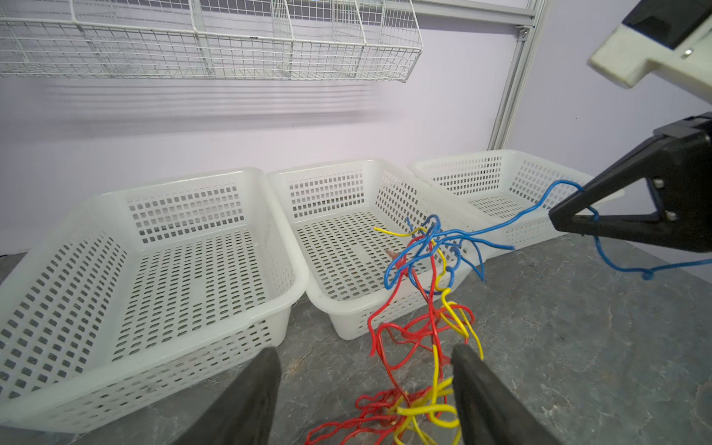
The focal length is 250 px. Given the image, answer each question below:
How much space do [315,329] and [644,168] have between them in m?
0.335

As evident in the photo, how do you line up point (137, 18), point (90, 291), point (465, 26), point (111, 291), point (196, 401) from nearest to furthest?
point (196, 401) → point (90, 291) → point (111, 291) → point (137, 18) → point (465, 26)

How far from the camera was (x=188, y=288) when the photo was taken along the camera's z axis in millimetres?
367

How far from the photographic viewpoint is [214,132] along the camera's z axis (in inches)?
19.58

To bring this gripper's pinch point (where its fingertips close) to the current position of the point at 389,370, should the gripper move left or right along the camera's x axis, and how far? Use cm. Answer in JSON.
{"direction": "right", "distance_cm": 3.3}

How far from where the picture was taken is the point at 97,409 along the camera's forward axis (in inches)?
8.23

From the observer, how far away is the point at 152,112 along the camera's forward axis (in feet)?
1.465

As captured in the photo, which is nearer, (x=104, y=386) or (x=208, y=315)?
(x=104, y=386)

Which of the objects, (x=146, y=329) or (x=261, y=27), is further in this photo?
(x=261, y=27)

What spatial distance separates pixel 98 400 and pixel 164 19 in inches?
18.99

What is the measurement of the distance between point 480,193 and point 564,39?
1.308 feet

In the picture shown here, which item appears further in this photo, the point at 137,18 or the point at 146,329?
the point at 137,18

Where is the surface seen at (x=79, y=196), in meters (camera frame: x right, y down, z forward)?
(-0.510, -0.038, 0.453)

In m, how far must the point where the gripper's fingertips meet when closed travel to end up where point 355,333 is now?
0.217

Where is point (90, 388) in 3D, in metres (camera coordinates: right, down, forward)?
(-0.181, 0.106, 0.168)

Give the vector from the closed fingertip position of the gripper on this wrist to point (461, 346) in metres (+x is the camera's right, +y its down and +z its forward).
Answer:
(0.037, -0.008, -0.004)

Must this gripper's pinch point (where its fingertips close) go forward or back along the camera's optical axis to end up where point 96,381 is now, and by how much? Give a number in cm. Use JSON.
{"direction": "forward", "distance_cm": 7.6}

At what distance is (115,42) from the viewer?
284 millimetres

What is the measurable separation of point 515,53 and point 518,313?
67.9 cm

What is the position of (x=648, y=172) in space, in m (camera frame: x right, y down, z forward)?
(0.180, -0.027, 0.156)

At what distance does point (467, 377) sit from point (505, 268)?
16.41 inches

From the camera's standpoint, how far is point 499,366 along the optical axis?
0.296 metres

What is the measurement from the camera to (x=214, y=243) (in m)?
0.451

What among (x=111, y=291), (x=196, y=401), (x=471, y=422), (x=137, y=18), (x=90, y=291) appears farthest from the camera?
(x=137, y=18)

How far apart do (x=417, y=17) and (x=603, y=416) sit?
0.687 m

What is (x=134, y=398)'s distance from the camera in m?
0.222

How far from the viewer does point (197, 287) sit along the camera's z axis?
1.203ft
